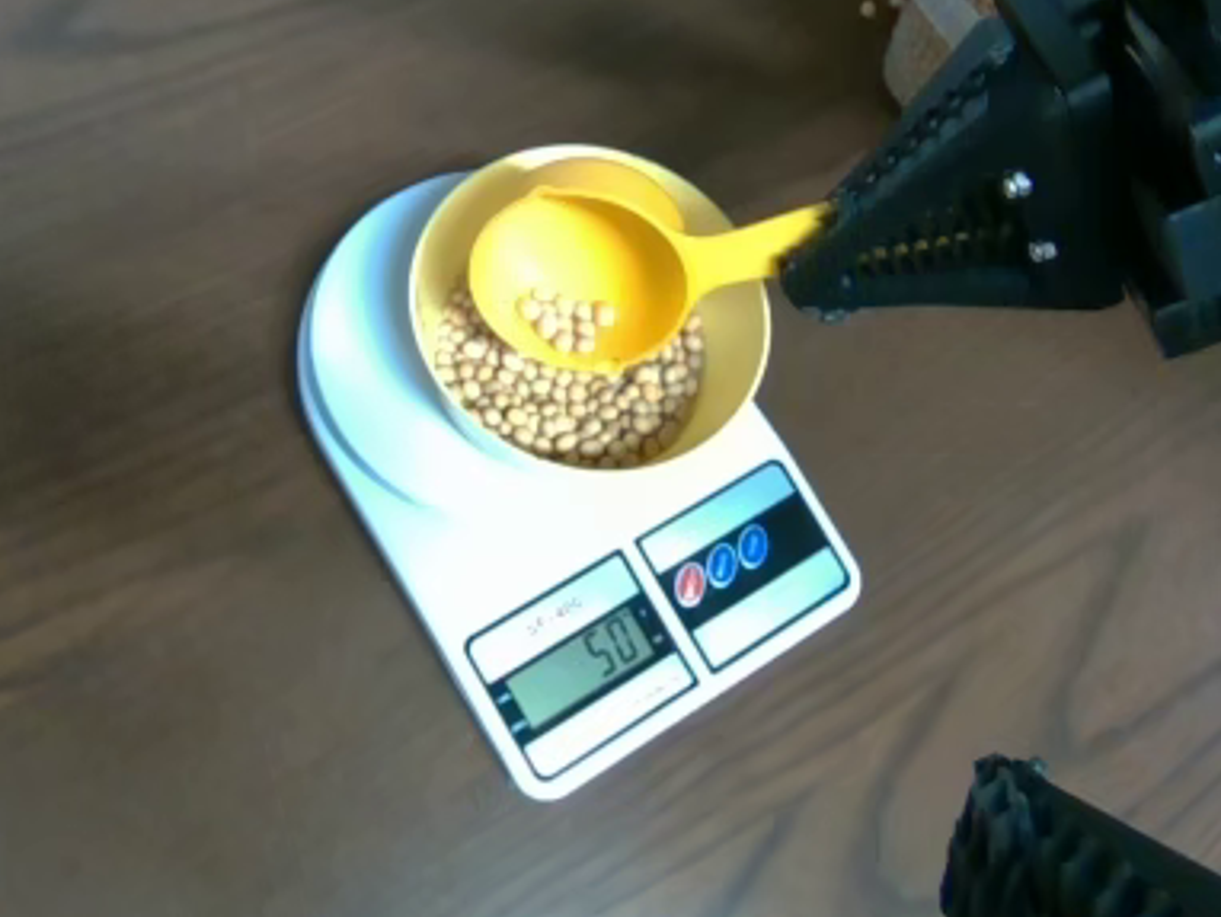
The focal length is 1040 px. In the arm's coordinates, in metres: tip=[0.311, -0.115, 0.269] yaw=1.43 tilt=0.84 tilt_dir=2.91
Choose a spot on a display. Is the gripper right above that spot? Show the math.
Display: at (602, 653)
Where the gripper would land: (378, 867)
Error right in the image ≈ 0.076 m
Error up in the image ≈ 0.072 m
Image right, in the arm's axes = (cos(yaw), sin(yaw)) = (cos(1.43), sin(1.43)) = (0.140, 0.990)
Image up, in the arm's axes = (-sin(yaw), cos(yaw)) = (-0.990, 0.140)
Move = error right · image right + error up · image up = 0.076 · (0.140, 0.990) + 0.072 · (-0.990, 0.140) = (-0.061, 0.085) m
Goal = tip + move = (0.311, -0.115) + (-0.061, 0.085) = (0.250, -0.030) m
Distance to move = √((-0.061)² + 0.085²) = 0.105 m
Lined up (within 0.02 m)? 0.105 ≥ 0.02, so no
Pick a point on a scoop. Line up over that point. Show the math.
Scoop: at (583, 257)
Where the gripper would land: (378, 867)
Error right in the image ≈ 0.050 m
Error up in the image ≈ 0.172 m
Image right, in the arm's axes = (cos(yaw), sin(yaw)) = (cos(1.43), sin(1.43)) = (0.140, 0.990)
Image up, in the arm's axes = (-sin(yaw), cos(yaw)) = (-0.990, 0.140)
Move = error right · image right + error up · image up = 0.050 · (0.140, 0.990) + 0.172 · (-0.990, 0.140) = (-0.163, 0.074) m
Goal = tip + move = (0.311, -0.115) + (-0.163, 0.074) = (0.148, -0.041) m
Distance to move = √((-0.163)² + 0.074²) = 0.179 m
Already lined up (within 0.02 m)? 0.179 ≥ 0.02, so no
